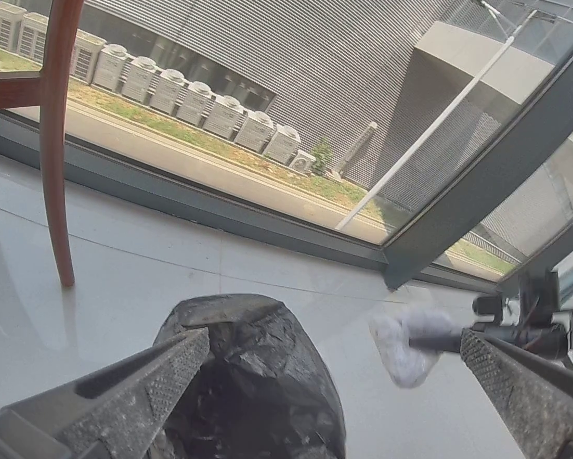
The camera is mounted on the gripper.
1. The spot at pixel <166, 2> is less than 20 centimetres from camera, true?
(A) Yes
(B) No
(B) No
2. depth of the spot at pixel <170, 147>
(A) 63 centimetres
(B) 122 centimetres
(A) 63 centimetres
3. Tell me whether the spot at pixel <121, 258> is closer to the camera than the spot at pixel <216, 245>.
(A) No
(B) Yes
(B) Yes
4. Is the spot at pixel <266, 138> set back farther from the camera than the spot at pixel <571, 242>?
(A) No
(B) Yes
(A) No
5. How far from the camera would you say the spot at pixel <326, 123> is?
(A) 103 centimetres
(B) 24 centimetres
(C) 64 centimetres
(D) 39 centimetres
(C) 64 centimetres
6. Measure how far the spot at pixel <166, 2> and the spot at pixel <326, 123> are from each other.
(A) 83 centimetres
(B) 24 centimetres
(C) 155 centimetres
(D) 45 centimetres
(D) 45 centimetres
